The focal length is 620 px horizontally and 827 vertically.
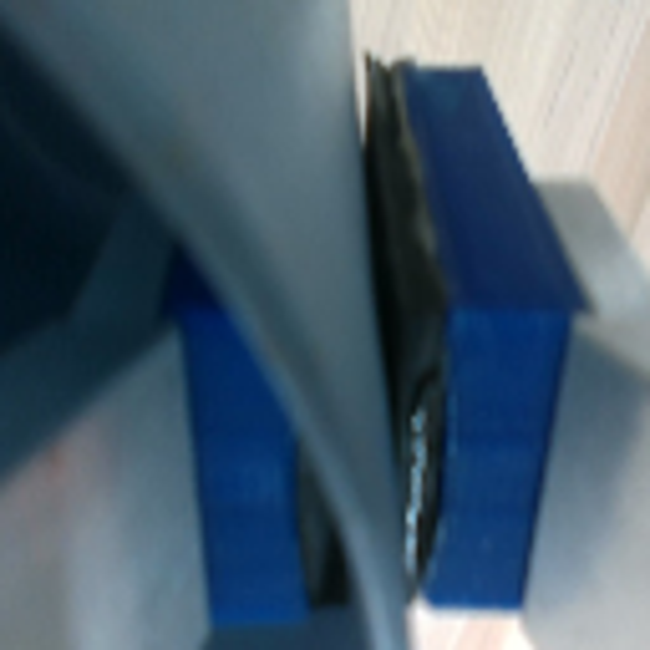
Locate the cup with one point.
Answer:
(291,231)

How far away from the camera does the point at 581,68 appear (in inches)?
10.78

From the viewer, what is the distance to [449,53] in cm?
27.4

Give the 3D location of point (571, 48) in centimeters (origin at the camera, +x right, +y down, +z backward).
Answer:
(10.5, -8.8, -27.0)

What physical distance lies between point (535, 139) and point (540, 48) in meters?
0.031

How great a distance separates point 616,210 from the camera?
0.303 meters

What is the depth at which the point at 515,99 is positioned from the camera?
0.922 ft

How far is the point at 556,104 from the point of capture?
0.923 ft

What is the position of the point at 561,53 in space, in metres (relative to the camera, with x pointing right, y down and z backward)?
(0.101, -0.087, -0.271)

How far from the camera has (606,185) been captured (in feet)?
0.977

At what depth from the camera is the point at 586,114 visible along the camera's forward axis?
0.283m

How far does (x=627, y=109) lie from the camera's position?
0.281 m
